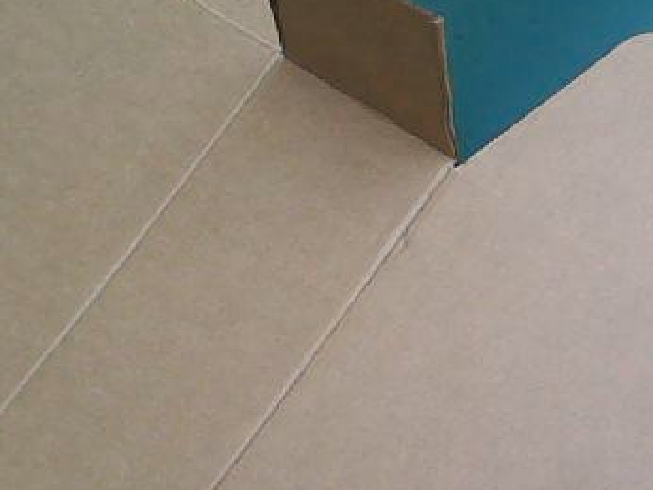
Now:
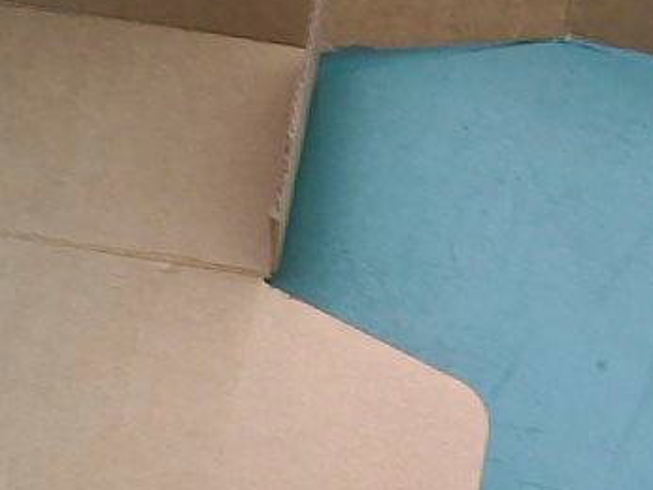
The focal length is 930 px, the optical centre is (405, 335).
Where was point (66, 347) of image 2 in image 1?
[423, 378]
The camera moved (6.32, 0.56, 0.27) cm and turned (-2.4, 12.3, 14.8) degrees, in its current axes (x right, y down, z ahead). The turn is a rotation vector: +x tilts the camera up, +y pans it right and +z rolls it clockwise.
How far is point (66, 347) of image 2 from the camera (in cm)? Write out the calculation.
In image 1: (423, 378)
Lens distortion: small
With the camera's turn undone = (423, 378) rotated by (2.4, -12.3, -14.8) degrees = (229, 360)
Parallax in x = 229 - 66 = 163 px
Pixels from centre = 229 - 405 = -176 px
Depth = (focal length * move right - pixels from centre * move ahead) / parallax = (930 * 6.32 - (-176) * 0.27) / 163 = (5877.6 - (-47.52)) / 163 = 5925.12 / 163 = 36.4 cm
